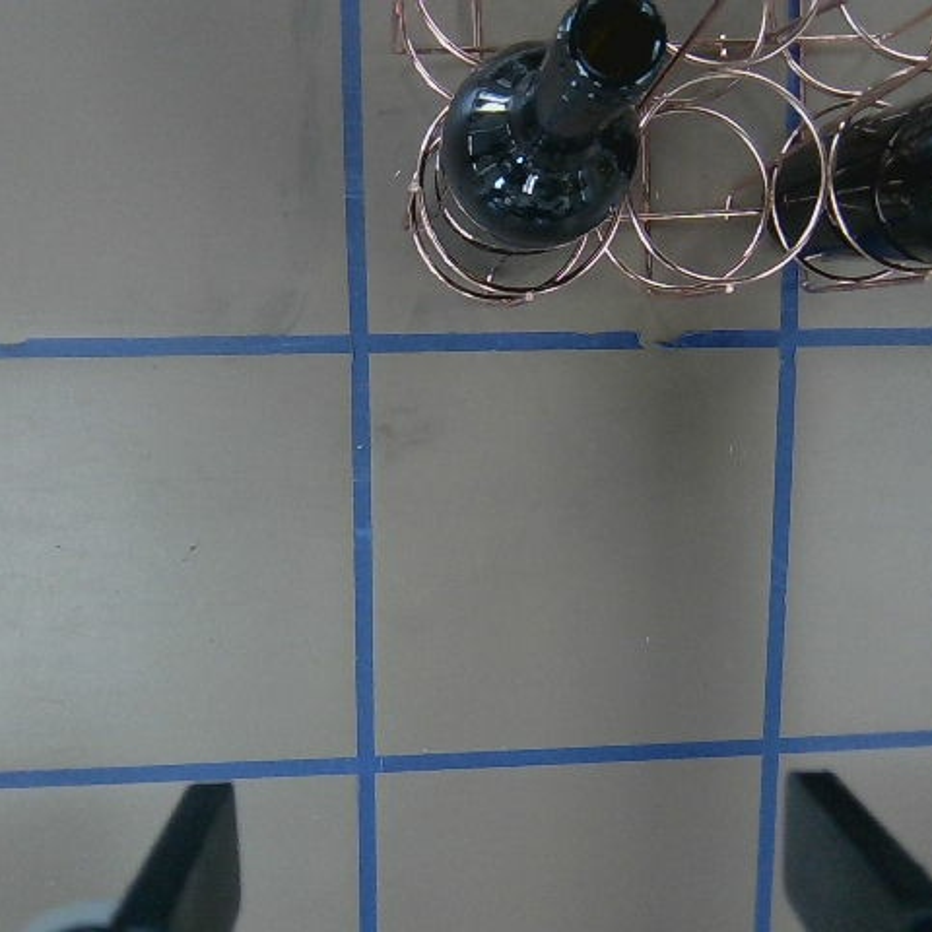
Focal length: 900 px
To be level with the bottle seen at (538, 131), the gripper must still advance 0.135m.
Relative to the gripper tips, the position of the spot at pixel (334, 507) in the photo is higher.
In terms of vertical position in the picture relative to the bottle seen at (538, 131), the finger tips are further down.
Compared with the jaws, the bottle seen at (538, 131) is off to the right.
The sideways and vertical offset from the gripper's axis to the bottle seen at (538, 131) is 0.019m to the right and 0.152m up.
